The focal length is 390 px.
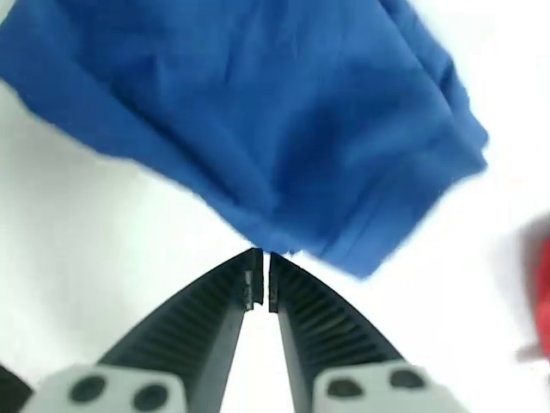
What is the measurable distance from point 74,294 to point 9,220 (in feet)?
0.18

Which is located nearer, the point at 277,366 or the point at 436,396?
the point at 436,396

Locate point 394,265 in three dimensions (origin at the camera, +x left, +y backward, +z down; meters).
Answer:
(-0.060, -0.214, 0.032)

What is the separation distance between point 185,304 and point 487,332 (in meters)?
0.20

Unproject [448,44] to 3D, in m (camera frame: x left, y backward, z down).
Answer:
(-0.069, -0.165, -0.069)

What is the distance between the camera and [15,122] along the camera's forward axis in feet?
0.61

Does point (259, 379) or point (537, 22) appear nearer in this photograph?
point (537, 22)

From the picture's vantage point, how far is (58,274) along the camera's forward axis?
0.739 ft

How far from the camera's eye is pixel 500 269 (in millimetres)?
213

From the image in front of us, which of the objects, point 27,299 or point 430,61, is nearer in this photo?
point 430,61

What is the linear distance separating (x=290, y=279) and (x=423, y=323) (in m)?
0.15

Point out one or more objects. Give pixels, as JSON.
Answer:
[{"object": "red shirt", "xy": [541, 284]}, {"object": "blue shirt", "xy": [257, 111]}]

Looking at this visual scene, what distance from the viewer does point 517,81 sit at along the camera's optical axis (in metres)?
0.17

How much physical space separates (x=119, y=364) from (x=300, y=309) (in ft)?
0.15

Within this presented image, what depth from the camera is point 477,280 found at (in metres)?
0.22

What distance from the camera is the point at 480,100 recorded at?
17.5 cm

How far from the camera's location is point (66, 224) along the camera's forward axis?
0.21 meters

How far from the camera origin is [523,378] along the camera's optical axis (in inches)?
9.75
